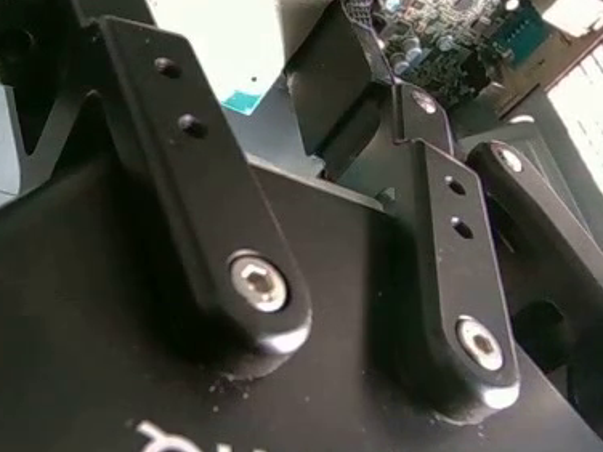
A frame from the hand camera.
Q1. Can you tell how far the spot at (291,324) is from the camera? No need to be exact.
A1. 7 centimeters.

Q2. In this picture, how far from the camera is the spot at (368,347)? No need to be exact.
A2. 8 centimeters.

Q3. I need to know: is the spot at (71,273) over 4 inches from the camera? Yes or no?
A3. No.

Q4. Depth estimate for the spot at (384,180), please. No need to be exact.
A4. 12 centimeters.

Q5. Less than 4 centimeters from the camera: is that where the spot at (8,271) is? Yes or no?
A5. No.

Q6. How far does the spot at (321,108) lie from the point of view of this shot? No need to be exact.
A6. 16 centimeters.

